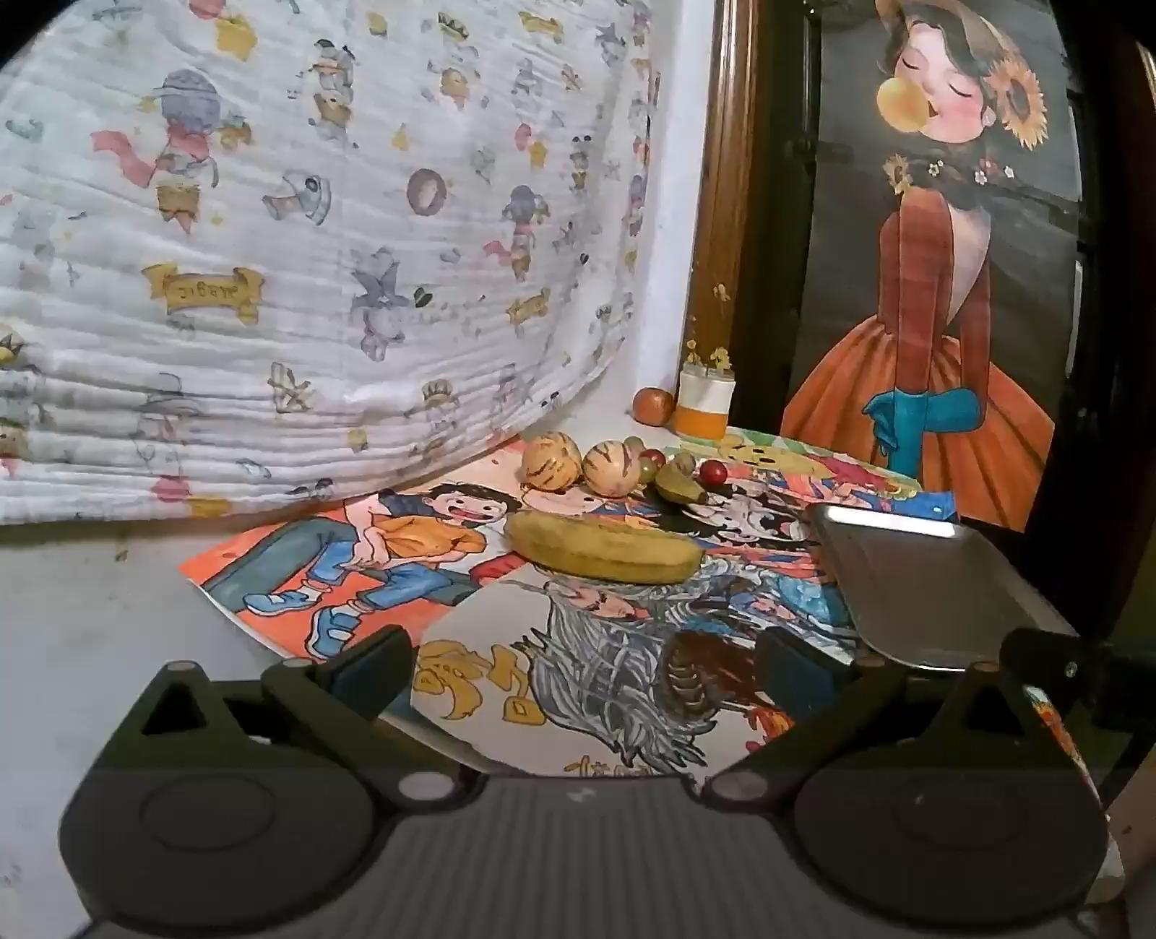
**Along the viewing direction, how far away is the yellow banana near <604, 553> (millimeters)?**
322 mm

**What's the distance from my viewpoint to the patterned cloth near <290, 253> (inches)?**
9.5 in

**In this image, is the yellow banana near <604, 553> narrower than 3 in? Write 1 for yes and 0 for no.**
1

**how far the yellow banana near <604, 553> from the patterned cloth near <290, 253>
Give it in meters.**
0.256 m

